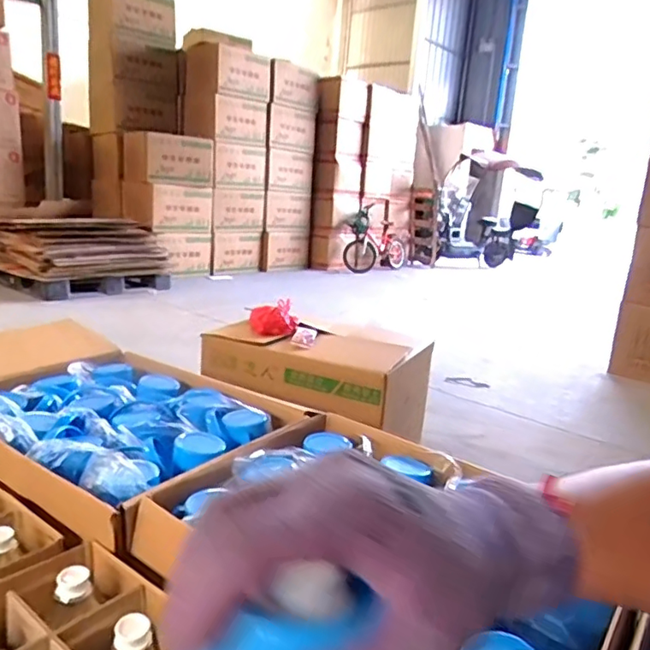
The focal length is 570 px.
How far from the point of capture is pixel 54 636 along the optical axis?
73.6 cm

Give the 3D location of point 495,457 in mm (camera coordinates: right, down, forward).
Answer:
(706, 547, 2347)

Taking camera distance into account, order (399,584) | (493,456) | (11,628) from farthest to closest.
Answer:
(493,456)
(11,628)
(399,584)

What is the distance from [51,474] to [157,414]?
36.2 centimetres

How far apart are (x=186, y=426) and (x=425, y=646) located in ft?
3.704

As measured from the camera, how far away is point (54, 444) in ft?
3.539

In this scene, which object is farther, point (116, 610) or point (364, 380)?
point (364, 380)

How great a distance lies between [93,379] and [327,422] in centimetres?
68.2

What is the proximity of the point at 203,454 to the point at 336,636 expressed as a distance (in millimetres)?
1001

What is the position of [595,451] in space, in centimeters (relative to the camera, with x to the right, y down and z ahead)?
(117.3, 54.6, 245.6)

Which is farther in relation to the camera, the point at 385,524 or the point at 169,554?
the point at 169,554

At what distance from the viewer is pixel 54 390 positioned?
1396 millimetres

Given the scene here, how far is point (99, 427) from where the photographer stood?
1228 mm

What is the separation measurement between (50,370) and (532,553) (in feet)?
4.782

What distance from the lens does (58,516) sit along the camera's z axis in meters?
1.004

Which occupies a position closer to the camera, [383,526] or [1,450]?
[383,526]

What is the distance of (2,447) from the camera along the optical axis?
1.107 m

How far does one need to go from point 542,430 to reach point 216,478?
1.883 m

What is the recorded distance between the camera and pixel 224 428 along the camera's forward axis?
1284mm

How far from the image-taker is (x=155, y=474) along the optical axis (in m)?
1.084

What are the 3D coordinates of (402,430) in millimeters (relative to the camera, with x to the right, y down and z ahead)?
(322, 439, 2358)

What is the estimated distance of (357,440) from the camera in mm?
1276

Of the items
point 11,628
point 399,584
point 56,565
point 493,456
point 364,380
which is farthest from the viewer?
point 493,456
